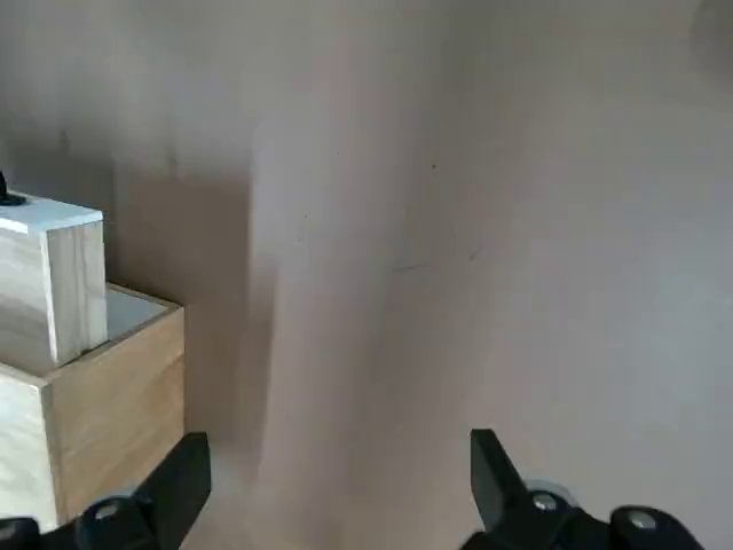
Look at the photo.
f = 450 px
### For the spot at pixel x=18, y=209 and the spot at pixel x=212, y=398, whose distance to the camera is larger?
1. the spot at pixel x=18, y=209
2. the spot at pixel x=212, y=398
2.

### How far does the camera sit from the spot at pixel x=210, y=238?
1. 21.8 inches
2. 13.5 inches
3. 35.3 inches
1.

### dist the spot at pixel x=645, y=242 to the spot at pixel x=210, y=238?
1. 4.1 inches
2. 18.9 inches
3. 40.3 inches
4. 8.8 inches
2.

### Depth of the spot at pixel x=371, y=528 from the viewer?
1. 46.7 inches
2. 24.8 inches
2.

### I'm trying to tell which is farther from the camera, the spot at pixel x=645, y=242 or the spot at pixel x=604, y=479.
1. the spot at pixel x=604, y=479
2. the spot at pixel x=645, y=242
1.

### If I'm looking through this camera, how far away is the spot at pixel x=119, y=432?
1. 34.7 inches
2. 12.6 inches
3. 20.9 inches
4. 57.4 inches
3.

